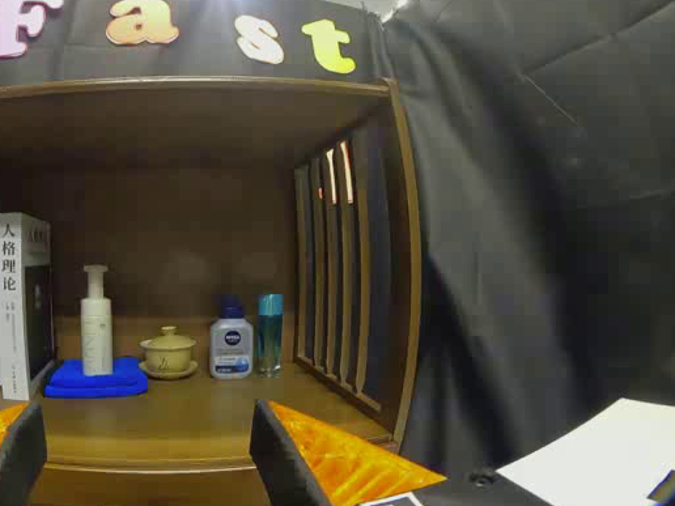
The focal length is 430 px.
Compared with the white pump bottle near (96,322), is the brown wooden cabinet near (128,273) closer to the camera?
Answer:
no
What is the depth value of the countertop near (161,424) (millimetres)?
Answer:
roughly 391 millimetres
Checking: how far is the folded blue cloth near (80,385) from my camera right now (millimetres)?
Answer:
roughly 426 millimetres
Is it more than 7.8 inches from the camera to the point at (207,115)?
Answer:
yes
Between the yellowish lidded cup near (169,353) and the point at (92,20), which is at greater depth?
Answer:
the point at (92,20)
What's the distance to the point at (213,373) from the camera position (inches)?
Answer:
roughly 22.1 inches
